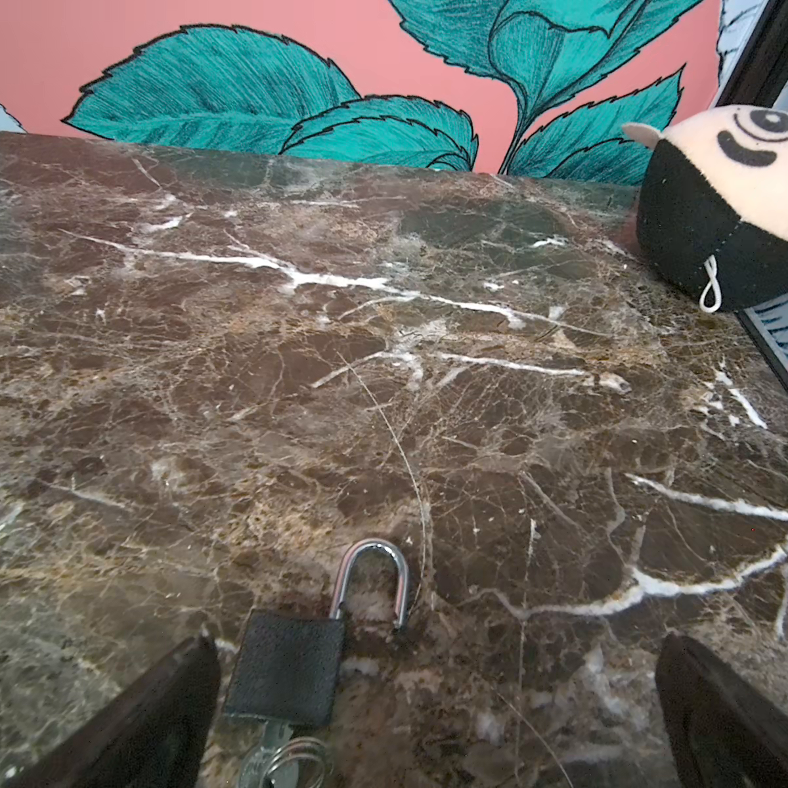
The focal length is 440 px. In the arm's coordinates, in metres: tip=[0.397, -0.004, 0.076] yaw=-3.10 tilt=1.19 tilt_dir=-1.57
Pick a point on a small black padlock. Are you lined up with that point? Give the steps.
Small black padlock: at (289, 652)
Going straight down, the gripper lands at: (410, 716)
Offset right in the image ≈ -0.039 m
Offset up in the image ≈ 0.015 m
Image right, in the arm's axes = (cos(yaw), sin(yaw)) = (cos(-3.10), sin(-3.10)) = (-0.999, -0.042)
Image up, in the arm's axes = (-sin(yaw), cos(yaw)) = (0.042, -0.999)
Move = offset right * image right + offset up * image up = -0.039 * (-0.999, -0.042) + 0.015 * (0.042, -0.999) = (0.040, -0.013) m
New position = tip + move = (0.397, -0.004) + (0.040, -0.013) = (0.437, -0.017) m
Distance to move = sqrt(0.040^2 + (-0.013)^2) = 0.042 m
Lined up (within 0.02 m)? 0.042 >= 0.02, so no
